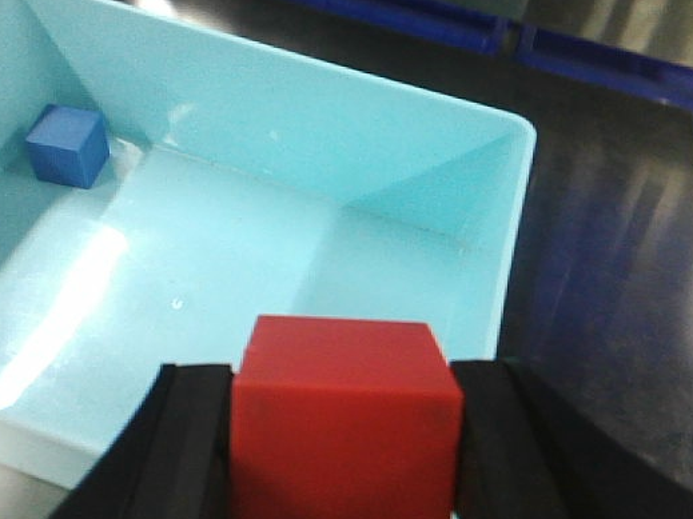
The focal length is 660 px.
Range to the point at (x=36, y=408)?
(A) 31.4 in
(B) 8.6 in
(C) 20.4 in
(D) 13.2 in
(D) 13.2 in
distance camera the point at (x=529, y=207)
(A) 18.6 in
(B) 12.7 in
(A) 18.6 in
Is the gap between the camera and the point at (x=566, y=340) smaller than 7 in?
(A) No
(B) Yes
(A) No
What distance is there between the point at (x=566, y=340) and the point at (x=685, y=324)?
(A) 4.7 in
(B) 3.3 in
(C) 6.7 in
(B) 3.3 in
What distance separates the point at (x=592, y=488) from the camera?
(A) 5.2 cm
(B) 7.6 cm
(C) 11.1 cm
(B) 7.6 cm
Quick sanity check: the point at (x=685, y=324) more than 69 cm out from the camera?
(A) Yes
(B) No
(B) No
